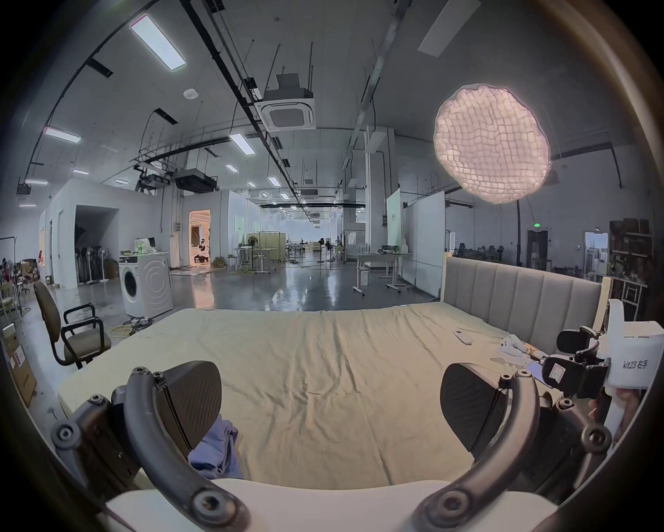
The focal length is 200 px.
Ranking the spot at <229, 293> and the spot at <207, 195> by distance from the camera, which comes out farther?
the spot at <207, 195>
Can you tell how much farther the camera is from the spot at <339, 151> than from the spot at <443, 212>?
about 4.07 metres
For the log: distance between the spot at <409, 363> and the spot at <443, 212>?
about 2.76 metres
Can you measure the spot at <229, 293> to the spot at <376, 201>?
about 5.12 metres
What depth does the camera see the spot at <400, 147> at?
about 6.31 metres
